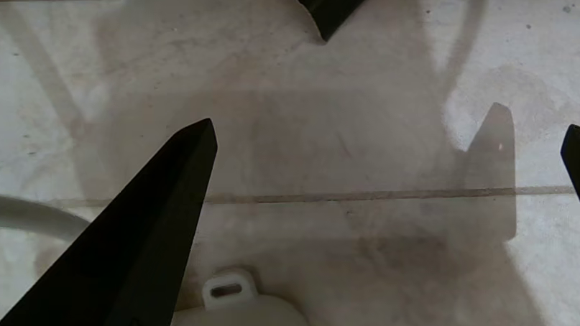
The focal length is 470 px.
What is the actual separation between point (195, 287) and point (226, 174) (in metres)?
0.038

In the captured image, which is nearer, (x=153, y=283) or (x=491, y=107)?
(x=153, y=283)

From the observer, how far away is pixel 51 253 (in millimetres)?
169

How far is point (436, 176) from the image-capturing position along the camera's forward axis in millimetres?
146

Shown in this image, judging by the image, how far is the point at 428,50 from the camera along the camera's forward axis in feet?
0.471

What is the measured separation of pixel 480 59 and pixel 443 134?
27 mm

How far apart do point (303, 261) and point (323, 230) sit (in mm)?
12

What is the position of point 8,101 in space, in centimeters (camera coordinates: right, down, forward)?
(-8.7, -1.9, 15.8)

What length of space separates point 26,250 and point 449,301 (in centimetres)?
14.1

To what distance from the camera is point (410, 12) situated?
14.3cm

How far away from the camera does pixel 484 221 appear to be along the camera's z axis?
14.6cm

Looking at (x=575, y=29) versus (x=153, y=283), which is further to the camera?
(x=575, y=29)

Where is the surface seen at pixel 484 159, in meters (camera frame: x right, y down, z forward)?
(0.063, -0.001, 0.145)

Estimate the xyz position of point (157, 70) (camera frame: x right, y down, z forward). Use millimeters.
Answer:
(-41, -29, 152)

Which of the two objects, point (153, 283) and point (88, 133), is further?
point (88, 133)

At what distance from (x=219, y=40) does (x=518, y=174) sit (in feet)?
0.343

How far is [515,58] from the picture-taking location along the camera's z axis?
5.59 inches

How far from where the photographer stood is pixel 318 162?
0.148 m

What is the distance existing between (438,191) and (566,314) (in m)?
0.061

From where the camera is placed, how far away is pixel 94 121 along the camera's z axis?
15.5 cm

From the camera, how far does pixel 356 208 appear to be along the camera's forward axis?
14.8 centimetres
